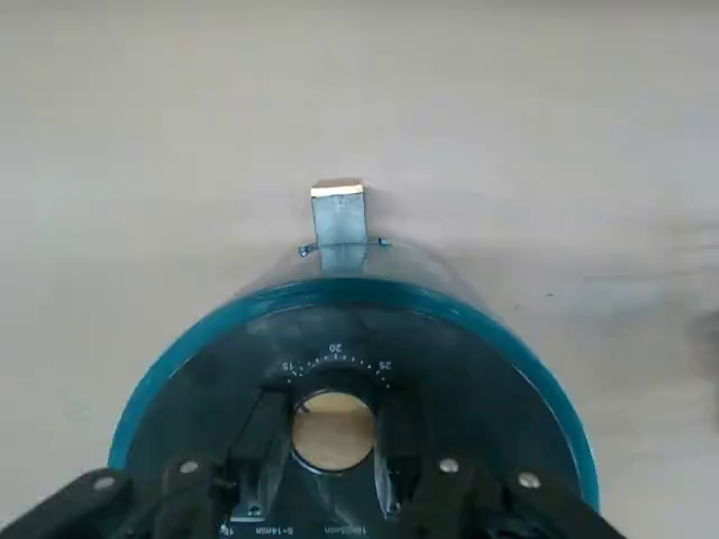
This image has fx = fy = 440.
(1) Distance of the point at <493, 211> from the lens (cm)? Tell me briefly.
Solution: From where the picture was taken, the point at <493, 211> is about 41.7 centimeters away.
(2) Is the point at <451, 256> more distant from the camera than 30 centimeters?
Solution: yes
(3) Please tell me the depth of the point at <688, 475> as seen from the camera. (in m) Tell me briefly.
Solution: Looking through the camera, the point at <688, 475> is about 0.445 meters away.
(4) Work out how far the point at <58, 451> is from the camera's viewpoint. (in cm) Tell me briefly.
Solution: The range from the camera to the point at <58, 451> is 46.7 centimeters.
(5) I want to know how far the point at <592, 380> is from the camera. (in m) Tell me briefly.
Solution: The point at <592, 380> has a depth from the camera of 0.435 meters.
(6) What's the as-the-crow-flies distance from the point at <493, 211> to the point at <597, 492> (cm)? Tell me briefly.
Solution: As the crow flies, the point at <493, 211> to the point at <597, 492> is 28.4 centimeters.
